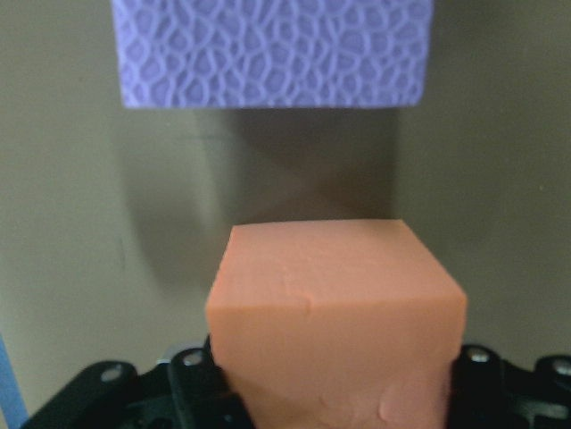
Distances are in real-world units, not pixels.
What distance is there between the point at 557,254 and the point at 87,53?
187 millimetres

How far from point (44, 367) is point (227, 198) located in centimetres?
10.3

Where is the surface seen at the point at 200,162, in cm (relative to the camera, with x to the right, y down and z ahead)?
(-3.2, -1.8, 14.7)

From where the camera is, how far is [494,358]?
0.11m

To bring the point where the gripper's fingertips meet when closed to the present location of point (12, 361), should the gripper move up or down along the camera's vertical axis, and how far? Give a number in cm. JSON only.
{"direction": "down", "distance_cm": 2.0}

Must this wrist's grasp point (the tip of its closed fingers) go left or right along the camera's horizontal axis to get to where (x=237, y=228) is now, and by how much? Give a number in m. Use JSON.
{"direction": "left", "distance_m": 0.031}

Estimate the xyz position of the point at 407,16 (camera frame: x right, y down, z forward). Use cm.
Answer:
(2.1, -3.6, 7.7)

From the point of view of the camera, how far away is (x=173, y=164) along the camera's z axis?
146mm

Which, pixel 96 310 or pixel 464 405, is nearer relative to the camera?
pixel 464 405

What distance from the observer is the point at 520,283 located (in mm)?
169

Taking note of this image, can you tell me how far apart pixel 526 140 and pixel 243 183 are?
0.10 m

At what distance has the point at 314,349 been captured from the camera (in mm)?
103

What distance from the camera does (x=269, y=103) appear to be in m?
0.08

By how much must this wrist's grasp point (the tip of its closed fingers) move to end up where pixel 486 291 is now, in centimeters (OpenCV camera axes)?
(6.7, -0.7, 1.0)

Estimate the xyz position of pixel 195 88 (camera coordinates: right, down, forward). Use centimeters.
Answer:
(-1.8, -2.3, 7.9)

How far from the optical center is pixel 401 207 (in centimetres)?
15.7

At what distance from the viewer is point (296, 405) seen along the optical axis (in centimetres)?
10.7

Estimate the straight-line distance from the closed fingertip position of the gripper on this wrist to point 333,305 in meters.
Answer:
0.06

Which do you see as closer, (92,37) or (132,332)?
(92,37)

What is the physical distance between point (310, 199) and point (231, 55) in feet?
0.27

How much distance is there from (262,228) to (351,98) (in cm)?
7.8

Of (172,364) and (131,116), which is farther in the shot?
(131,116)

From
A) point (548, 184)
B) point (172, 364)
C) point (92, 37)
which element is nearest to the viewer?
point (172, 364)

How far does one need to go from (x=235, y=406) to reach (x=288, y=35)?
0.08 m

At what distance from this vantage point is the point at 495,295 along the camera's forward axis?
0.557ft

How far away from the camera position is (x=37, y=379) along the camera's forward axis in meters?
0.17

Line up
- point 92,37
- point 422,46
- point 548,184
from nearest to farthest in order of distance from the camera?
1. point 422,46
2. point 92,37
3. point 548,184
